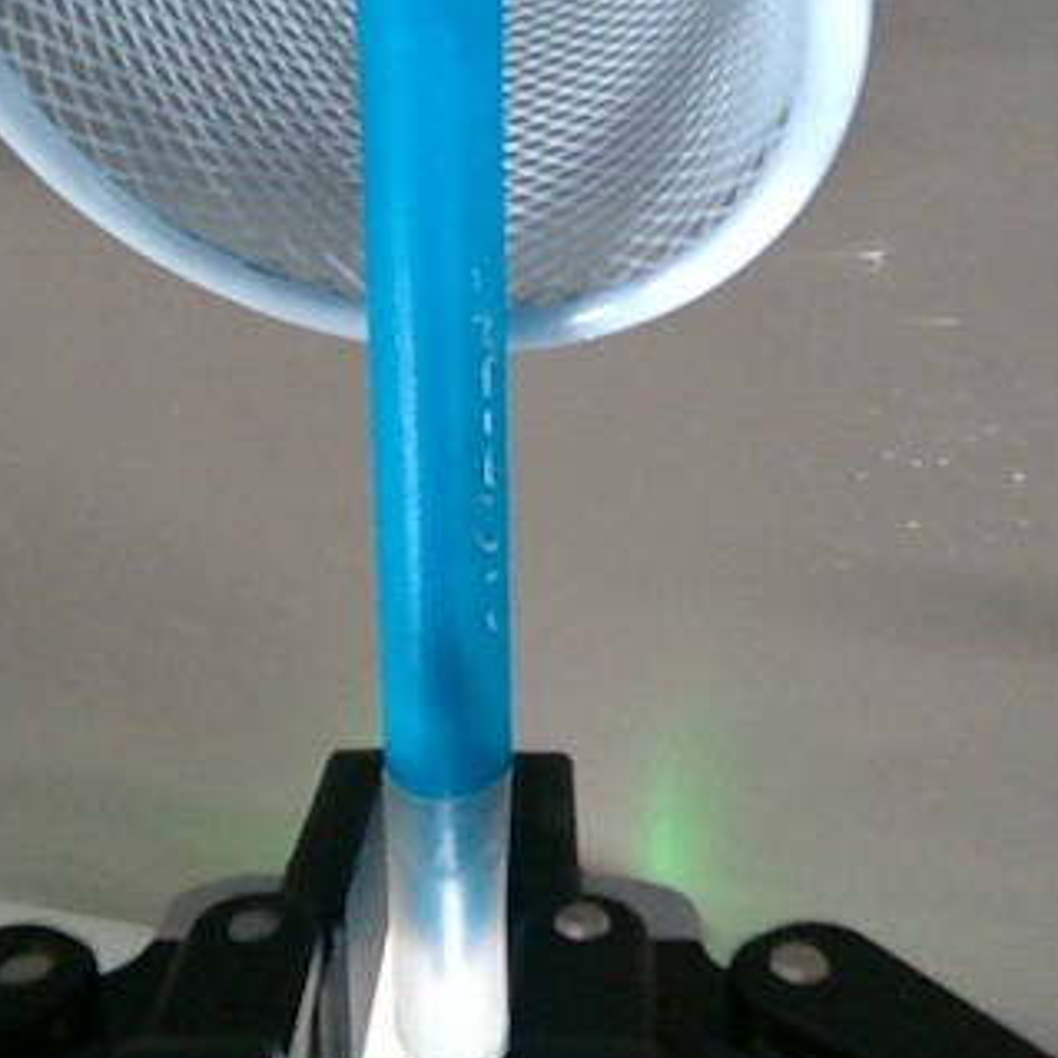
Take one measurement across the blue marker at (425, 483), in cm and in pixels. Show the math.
Actual span ≈ 1.4 cm
Edges: (375, 484), (504, 483)
Span in pixels = sqrt((504 - 375)^2 + (484 - 483)^2) = 129 px
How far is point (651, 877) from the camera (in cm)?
60.5
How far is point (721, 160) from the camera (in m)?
0.14
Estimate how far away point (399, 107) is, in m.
0.13
